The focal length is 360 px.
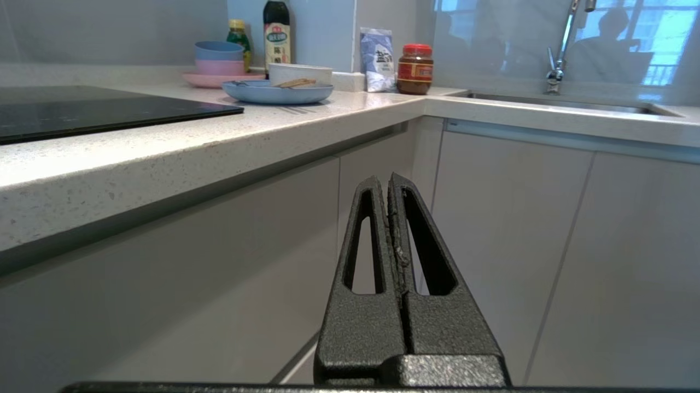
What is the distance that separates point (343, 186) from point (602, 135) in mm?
516

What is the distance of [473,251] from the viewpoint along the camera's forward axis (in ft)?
3.010

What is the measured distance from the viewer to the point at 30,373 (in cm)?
27.3

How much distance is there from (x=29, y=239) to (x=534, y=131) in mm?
822

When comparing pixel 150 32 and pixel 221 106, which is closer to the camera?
pixel 221 106

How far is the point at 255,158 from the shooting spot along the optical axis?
393mm

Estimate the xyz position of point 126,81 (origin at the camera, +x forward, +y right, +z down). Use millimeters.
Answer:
(826, -514, -280)

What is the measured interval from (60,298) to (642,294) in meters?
0.988

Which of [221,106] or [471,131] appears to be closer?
[221,106]

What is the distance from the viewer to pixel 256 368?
1.755 feet

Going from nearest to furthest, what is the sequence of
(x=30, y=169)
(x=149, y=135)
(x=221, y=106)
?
(x=30, y=169)
(x=149, y=135)
(x=221, y=106)

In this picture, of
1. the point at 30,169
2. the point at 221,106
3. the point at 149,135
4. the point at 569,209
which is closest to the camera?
the point at 30,169

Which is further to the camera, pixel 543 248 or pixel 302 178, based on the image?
pixel 543 248

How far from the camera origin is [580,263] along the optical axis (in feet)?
2.615

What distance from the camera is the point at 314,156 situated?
56.0 centimetres

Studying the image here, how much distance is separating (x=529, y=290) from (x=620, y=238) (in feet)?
0.766

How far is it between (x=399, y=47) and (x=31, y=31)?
0.880m

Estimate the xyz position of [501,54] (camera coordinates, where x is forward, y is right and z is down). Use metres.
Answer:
(1.256, 0.545, -0.524)

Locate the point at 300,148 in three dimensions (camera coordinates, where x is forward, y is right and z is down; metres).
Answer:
(0.460, -0.061, -0.068)

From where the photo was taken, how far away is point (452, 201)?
35.41 inches

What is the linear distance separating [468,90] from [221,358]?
112.9cm

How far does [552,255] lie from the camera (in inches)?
32.41

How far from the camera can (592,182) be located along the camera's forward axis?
73.3 centimetres
